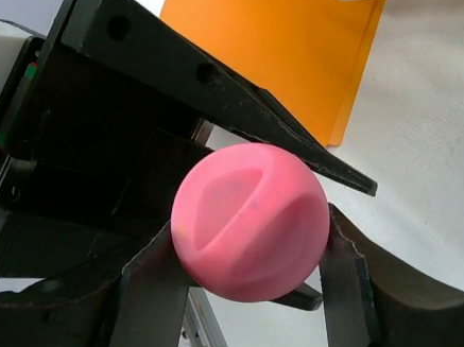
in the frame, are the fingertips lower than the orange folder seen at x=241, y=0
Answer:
yes
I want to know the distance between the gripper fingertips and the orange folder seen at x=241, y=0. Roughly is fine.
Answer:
33 cm
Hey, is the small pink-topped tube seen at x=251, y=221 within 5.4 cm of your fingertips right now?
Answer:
yes
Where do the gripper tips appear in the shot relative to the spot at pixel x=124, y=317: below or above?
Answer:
above
